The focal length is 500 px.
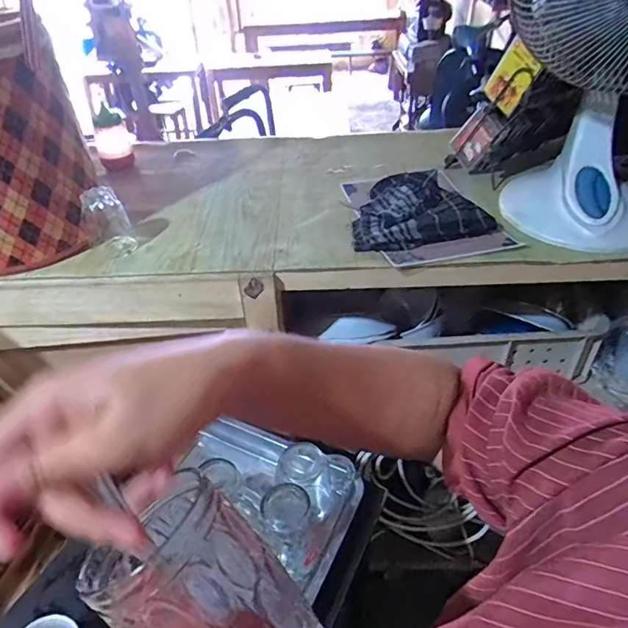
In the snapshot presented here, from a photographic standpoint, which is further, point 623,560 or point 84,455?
point 623,560

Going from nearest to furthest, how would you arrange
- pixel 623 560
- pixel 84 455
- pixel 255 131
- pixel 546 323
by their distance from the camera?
1. pixel 84 455
2. pixel 623 560
3. pixel 546 323
4. pixel 255 131

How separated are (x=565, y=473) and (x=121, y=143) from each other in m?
1.094

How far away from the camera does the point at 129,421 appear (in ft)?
0.729

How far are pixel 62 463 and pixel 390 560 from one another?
4.495 ft

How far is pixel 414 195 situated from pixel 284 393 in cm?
62.4

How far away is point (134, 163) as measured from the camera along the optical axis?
1.117 metres

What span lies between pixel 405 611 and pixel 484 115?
128.0cm

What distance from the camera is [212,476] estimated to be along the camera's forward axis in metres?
0.696

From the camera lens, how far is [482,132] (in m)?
0.937

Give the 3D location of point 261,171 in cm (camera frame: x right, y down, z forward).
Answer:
(-11.0, -29.7, 104.8)

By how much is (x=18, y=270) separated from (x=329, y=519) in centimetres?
61.4

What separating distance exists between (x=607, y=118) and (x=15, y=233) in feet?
3.153

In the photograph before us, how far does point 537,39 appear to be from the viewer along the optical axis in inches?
27.90

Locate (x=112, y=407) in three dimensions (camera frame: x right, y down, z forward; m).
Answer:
(-0.089, 0.041, 0.221)

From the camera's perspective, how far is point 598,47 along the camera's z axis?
0.699m

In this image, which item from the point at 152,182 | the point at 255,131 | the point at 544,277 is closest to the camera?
the point at 544,277

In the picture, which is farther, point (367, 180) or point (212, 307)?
point (367, 180)

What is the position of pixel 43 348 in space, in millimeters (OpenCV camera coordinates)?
(-458, 58, 849)

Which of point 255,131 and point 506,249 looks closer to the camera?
point 506,249

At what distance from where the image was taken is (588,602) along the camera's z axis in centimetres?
25.2

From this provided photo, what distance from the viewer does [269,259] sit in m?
0.783

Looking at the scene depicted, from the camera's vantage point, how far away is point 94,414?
0.219 metres
